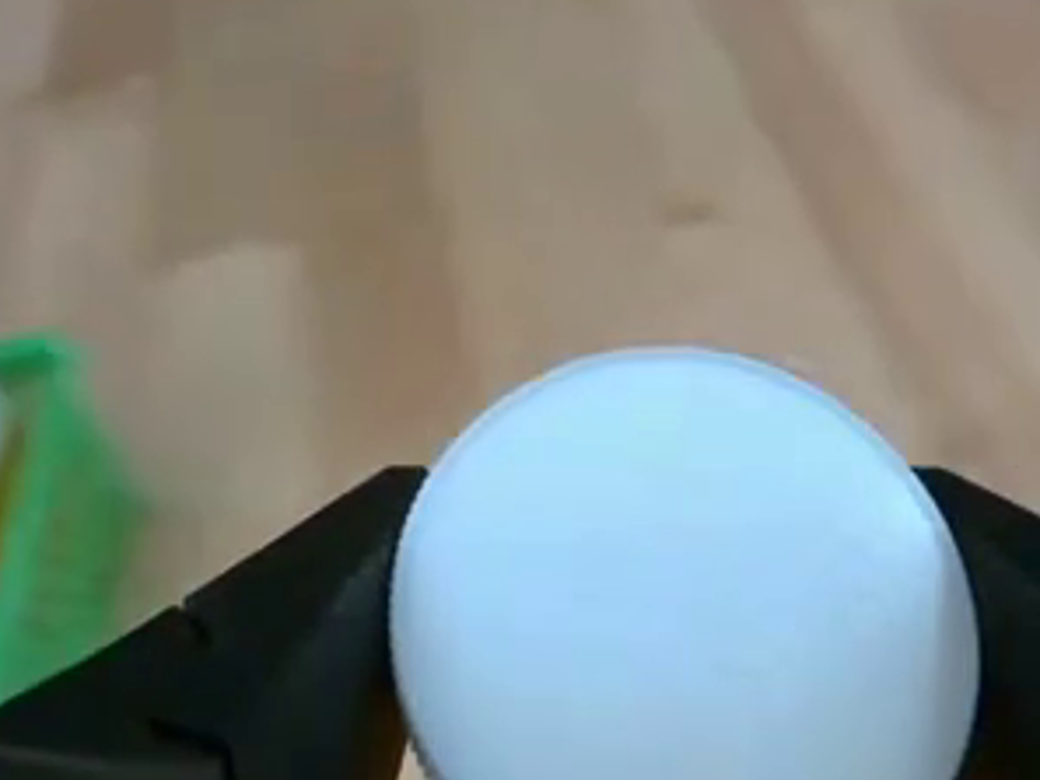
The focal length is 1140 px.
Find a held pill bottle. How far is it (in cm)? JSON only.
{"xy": [681, 634], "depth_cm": 8.5}
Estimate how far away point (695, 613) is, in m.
0.086
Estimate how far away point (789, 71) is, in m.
0.332
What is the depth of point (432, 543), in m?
0.091
